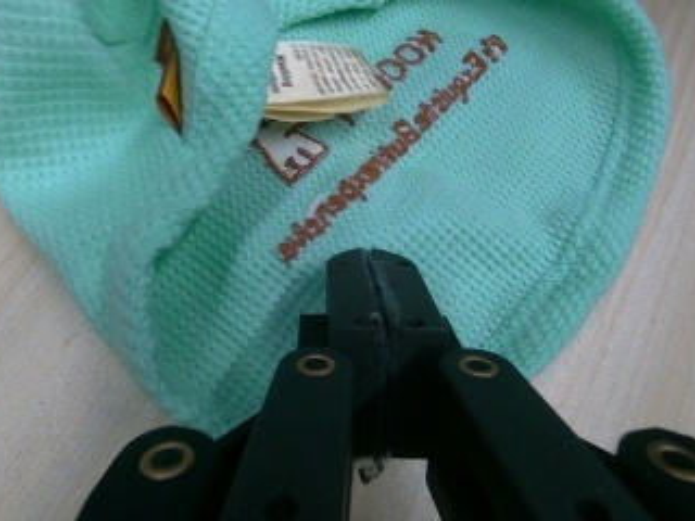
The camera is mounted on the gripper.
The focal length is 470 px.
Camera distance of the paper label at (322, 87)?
About 0.114 meters.
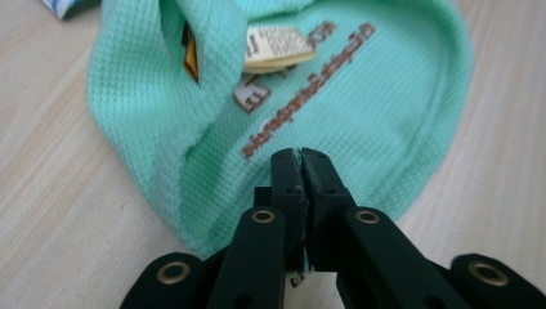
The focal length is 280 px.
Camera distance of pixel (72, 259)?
About 0.101 meters.
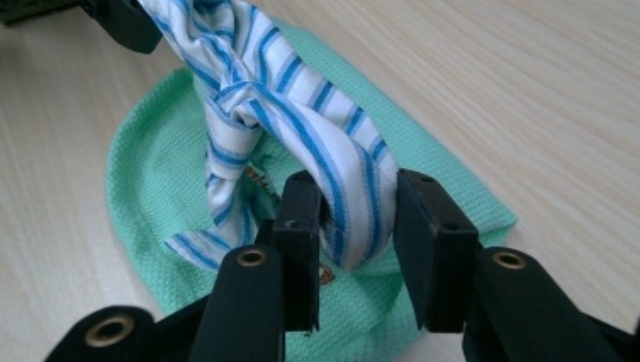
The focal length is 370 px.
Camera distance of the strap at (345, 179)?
About 0.087 meters.
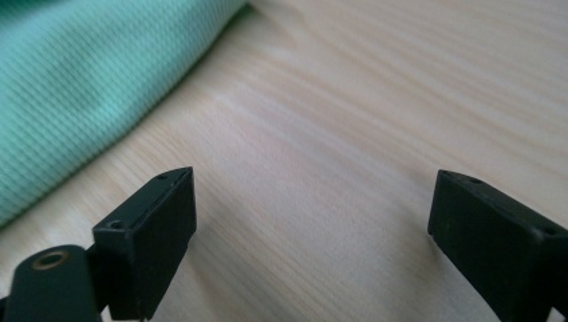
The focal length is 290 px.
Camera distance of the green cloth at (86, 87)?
About 0.111 meters.
